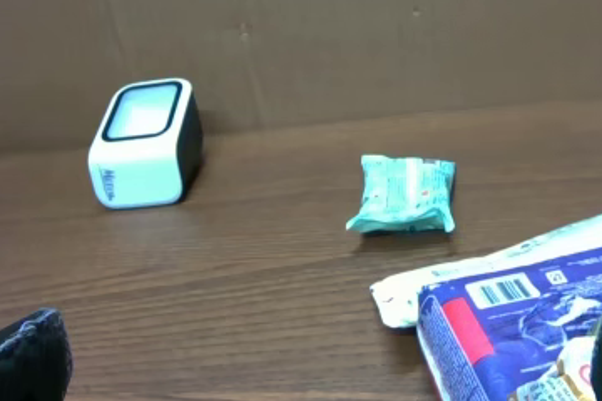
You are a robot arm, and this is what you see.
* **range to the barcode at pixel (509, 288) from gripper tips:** 205mm
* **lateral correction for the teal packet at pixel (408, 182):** right
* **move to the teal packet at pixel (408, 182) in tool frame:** right by 64mm, down by 143mm, forward by 316mm
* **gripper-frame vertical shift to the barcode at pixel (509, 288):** down by 110mm
